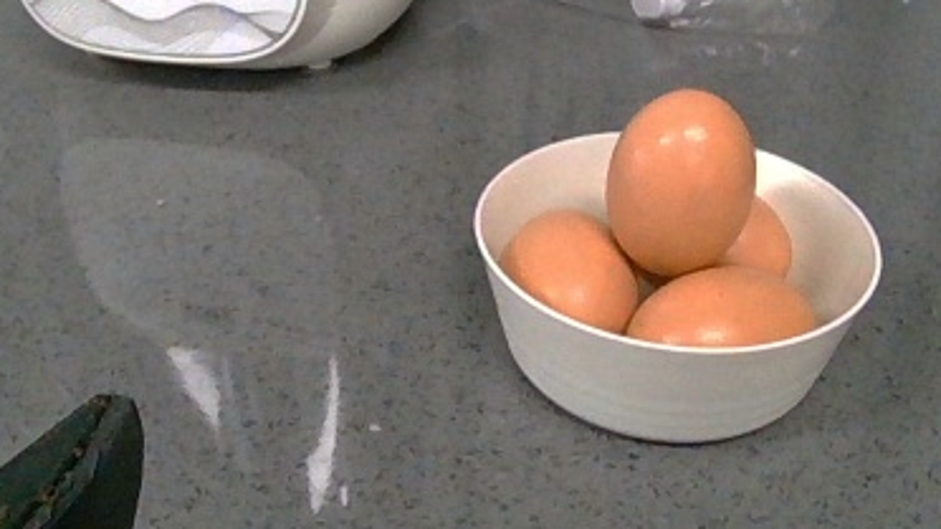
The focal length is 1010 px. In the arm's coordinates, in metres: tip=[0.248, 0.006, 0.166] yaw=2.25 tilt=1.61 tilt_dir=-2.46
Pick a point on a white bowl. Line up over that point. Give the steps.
White bowl: pixel (651, 365)
Going straight down, the gripper lands: below the picture
Offset right in the picture ≈ 0.040 m
Offset up in the picture ≈ 0.131 m
Picture right, in the arm's axes = (cos(yaw), sin(yaw)) = (cos(2.25), sin(2.25)) = (-0.628, 0.778)
Picture up, in the arm's axes = (-sin(yaw), cos(yaw)) = (-0.778, -0.628)
Move = offset right × picture right + offset up × picture up = 0.040 × (-0.628, 0.778) + 0.131 × (-0.778, -0.628) = (-0.127, -0.051) m
New position = tip + move = (0.248, 0.006) + (-0.127, -0.051) = (0.121, -0.045) m
Length of the move = √((-0.127)² + (-0.051)²) = 0.137 m
Already lined up (within 0.02 m)? 0.137 ≥ 0.02, so no
